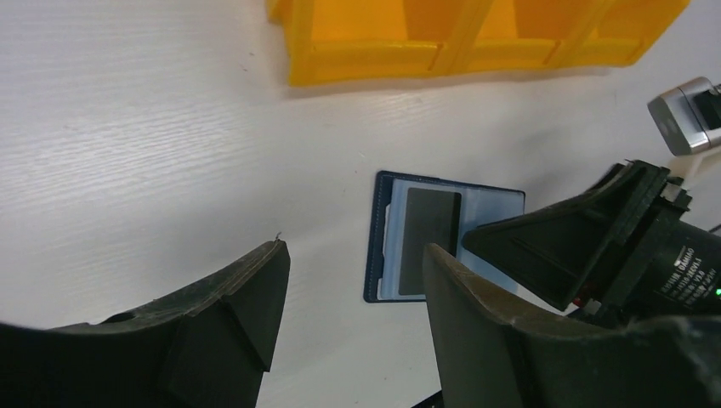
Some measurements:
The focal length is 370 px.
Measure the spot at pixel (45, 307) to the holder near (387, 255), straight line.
213 mm.
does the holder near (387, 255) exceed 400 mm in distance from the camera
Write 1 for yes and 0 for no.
0
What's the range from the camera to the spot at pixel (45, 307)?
203 mm.
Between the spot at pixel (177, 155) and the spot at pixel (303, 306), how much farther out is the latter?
40 mm.
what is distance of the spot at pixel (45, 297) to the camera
203 mm.
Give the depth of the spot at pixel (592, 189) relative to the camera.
253 mm.
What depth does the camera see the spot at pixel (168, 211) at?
227 mm.
